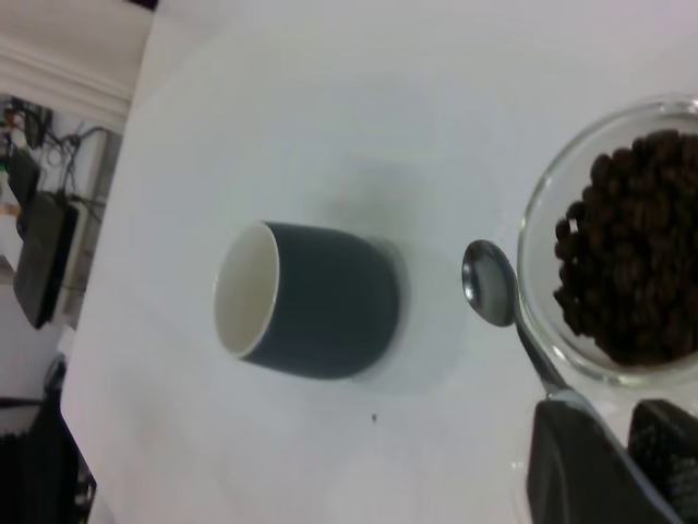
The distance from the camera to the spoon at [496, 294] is 197 millimeters.
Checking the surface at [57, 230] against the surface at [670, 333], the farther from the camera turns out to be the surface at [57, 230].
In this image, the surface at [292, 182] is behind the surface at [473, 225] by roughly 170 millimeters.
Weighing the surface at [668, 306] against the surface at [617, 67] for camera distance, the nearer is the surface at [668, 306].
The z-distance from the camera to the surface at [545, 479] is 115 millimeters.
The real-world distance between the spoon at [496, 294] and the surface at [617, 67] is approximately 171 millimeters.
